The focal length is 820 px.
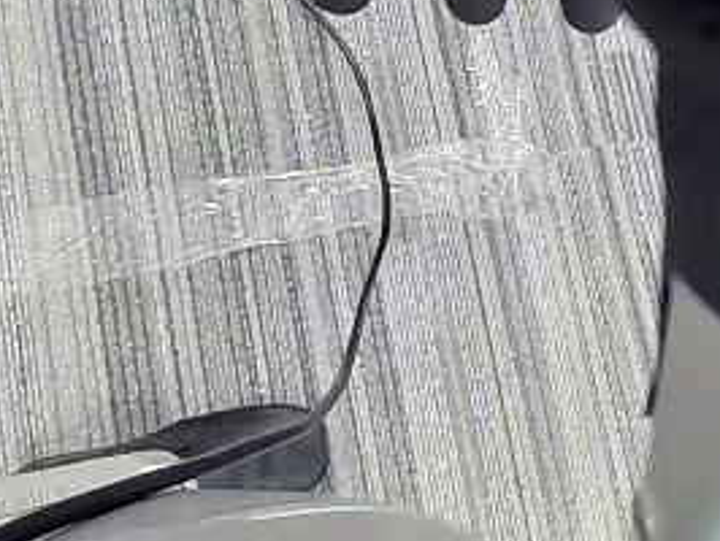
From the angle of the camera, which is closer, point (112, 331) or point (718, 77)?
point (718, 77)

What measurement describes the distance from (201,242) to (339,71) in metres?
0.15

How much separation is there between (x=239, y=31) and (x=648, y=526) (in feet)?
1.82

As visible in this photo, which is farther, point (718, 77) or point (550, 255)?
point (550, 255)

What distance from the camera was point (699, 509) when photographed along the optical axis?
8.2 centimetres

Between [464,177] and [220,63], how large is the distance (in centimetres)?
18.6

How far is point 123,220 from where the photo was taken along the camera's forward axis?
1.912 ft

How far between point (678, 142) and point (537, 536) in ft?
1.95

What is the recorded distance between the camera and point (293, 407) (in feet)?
1.94

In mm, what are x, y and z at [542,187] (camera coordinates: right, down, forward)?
(138, -62, 618)

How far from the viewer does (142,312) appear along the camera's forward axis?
0.58 meters

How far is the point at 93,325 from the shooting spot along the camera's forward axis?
578mm

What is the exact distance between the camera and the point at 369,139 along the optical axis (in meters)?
0.60

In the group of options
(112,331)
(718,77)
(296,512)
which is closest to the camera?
(718,77)

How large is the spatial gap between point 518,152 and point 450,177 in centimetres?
5.7

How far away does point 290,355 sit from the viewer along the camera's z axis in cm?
59.1

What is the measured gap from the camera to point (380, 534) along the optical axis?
0.507 feet

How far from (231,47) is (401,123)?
0.13m

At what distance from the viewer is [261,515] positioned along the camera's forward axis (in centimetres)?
15.6

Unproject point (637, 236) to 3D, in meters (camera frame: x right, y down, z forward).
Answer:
(0.217, -0.024, 0.626)

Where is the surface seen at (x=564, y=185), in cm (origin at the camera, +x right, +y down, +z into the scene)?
(15.6, -6.4, 62.1)

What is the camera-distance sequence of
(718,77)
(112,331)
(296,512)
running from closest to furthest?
(718,77) < (296,512) < (112,331)

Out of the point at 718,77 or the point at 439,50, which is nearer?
the point at 718,77
